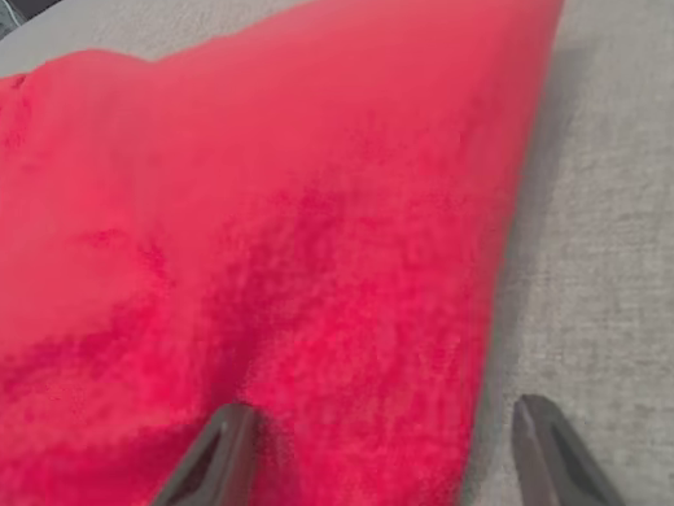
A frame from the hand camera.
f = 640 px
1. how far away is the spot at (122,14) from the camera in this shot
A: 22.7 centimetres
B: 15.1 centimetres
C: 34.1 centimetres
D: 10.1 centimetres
C
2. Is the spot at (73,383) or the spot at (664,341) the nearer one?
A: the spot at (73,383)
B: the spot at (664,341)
B
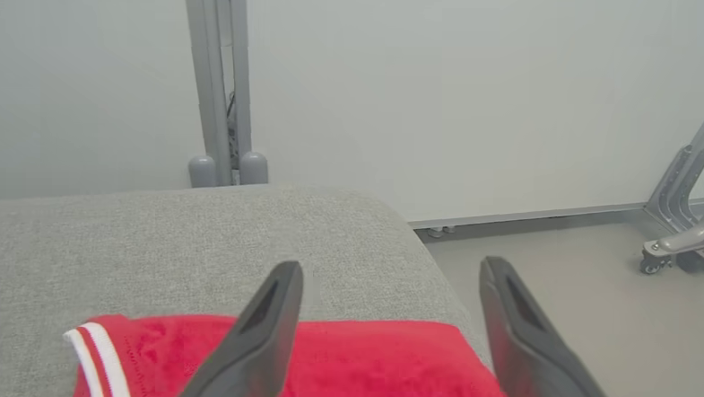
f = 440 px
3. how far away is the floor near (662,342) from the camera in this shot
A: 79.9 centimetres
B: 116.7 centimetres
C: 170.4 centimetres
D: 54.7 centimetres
A
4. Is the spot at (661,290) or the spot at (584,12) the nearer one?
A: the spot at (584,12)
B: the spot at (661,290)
A
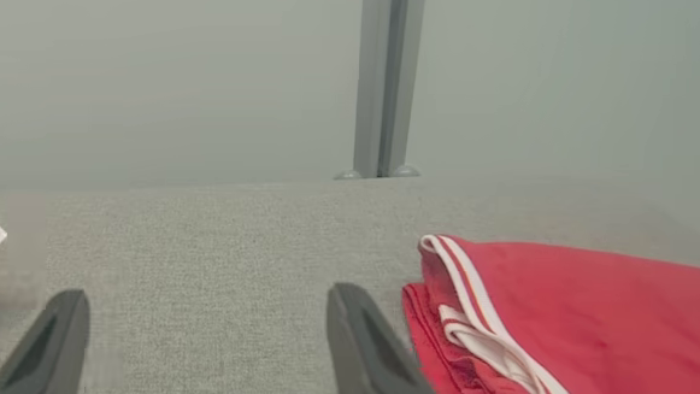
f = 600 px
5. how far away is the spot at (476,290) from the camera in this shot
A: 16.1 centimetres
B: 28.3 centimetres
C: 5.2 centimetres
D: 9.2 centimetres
B
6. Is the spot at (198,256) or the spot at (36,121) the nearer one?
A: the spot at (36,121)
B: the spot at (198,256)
B
